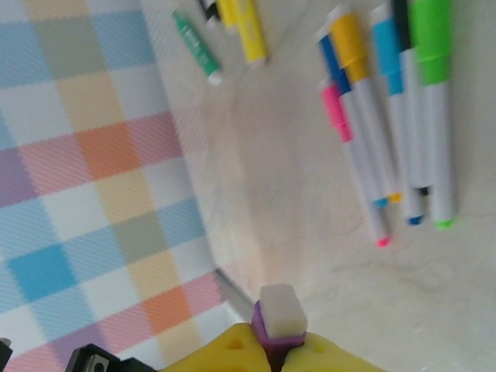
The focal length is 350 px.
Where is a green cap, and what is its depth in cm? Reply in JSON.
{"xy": [435, 44], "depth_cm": 14.6}
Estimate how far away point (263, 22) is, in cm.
26.8
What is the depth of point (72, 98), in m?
0.573
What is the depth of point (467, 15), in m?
0.141
